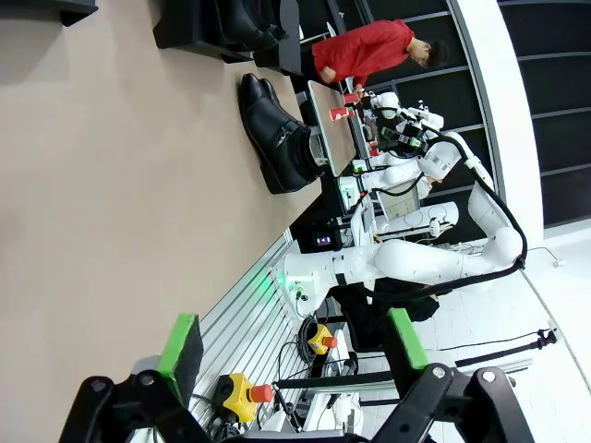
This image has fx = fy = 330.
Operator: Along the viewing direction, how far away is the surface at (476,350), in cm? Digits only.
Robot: 281.3
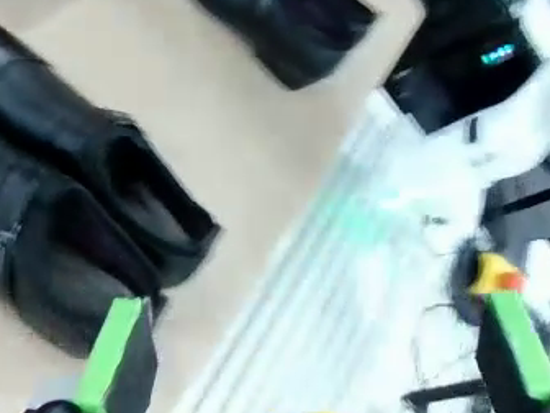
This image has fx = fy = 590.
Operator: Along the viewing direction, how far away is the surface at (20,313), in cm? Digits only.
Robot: 37.0
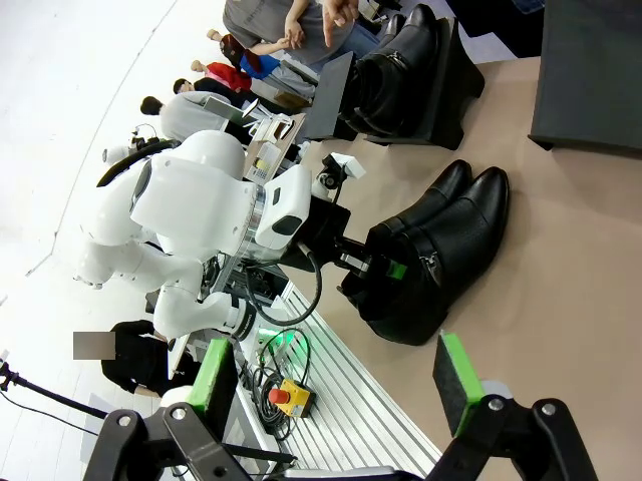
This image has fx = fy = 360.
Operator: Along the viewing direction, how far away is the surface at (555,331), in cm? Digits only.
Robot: 32.5
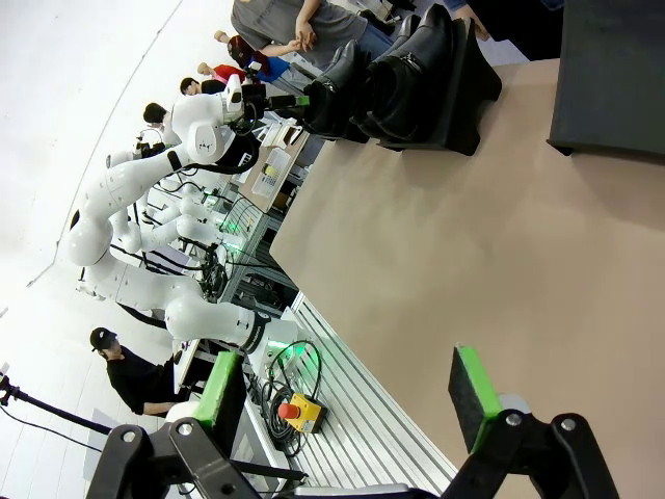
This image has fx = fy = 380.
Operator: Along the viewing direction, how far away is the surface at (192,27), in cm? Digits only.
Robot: 321.4
